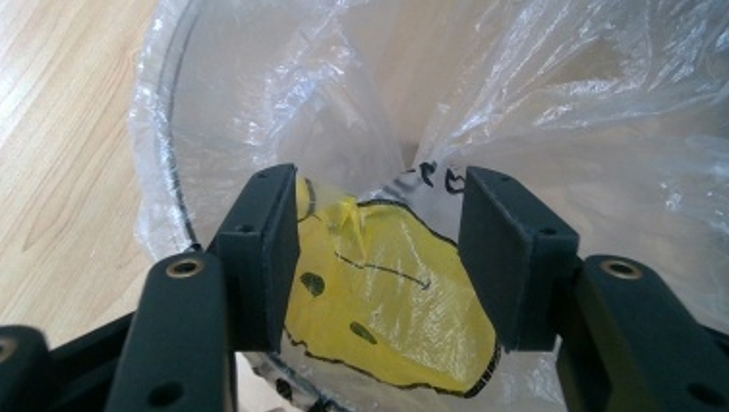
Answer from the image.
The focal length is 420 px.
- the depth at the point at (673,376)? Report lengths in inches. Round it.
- 2 inches
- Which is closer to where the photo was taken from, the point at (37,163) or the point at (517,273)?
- the point at (517,273)
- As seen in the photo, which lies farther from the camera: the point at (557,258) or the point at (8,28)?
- the point at (8,28)
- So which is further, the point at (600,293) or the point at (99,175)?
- the point at (99,175)
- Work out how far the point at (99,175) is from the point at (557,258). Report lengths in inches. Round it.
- 10 inches
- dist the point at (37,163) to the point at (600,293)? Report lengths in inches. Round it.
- 12 inches
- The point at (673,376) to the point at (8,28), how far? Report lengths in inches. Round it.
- 15 inches
